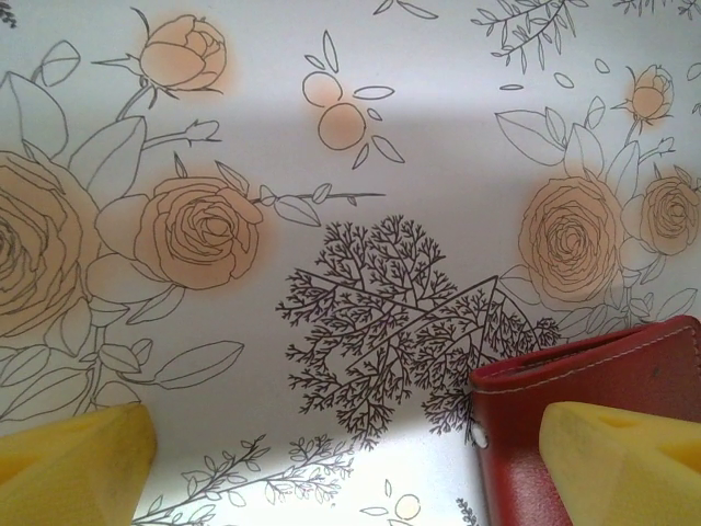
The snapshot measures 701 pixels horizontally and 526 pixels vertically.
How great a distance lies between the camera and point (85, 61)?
0.090 m

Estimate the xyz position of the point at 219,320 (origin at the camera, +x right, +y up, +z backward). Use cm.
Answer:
(-3.1, -1.3, -10.0)

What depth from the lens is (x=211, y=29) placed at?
97 mm

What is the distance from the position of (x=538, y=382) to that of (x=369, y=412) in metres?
0.043

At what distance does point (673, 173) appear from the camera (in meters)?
0.140

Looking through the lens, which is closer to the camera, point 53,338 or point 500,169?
point 53,338

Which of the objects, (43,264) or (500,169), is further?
(500,169)

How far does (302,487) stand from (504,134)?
0.109 meters

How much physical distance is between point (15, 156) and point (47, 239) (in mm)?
18

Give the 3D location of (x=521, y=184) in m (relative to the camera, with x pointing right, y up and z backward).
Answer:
(0.048, 0.023, -0.123)

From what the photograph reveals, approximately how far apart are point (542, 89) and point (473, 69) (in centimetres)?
2.3

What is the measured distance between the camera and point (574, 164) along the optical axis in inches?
5.05

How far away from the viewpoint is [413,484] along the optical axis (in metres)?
0.115

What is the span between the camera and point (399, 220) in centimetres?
11.2

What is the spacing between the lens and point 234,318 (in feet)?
0.330

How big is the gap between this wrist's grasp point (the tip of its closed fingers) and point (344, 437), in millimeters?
19

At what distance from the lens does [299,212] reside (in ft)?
0.343

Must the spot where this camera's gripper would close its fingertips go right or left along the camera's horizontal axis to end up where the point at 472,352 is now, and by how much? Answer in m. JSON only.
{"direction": "right", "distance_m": 0.031}

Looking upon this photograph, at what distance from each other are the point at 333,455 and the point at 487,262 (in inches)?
2.62

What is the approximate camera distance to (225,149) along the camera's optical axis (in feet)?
0.324

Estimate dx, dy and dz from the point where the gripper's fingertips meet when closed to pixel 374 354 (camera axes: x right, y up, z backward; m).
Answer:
(0.003, 0.011, -0.017)

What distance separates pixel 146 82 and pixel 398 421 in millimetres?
102

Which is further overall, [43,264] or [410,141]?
[410,141]

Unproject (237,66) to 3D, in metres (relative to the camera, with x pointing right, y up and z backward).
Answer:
(-0.027, 0.046, -0.099)

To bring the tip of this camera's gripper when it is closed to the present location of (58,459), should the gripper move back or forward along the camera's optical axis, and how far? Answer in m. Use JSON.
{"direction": "back", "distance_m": 0.027}
